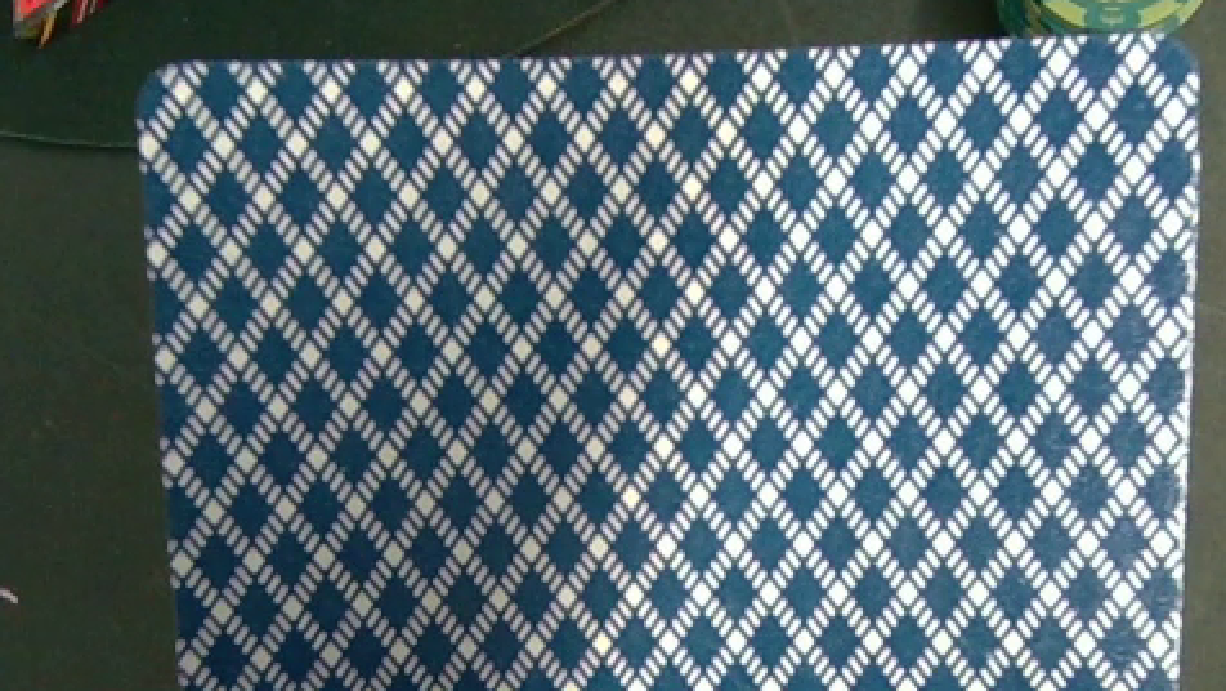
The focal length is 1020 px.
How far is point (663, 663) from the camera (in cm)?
6.3
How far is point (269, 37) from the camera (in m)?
0.254
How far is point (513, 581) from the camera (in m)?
0.062
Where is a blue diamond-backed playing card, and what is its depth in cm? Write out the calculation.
Location: (673, 442)
Opposite edges: (174, 584), (1181, 554)
Size in the image = √((1181 − 174)² + (584 − 554)²) = 1007 px
True size ≈ 6.2 cm
Distance = focal length × true size ÷ size in the image = 1020 × 6.2 ÷ 1007 = 6.3 cm
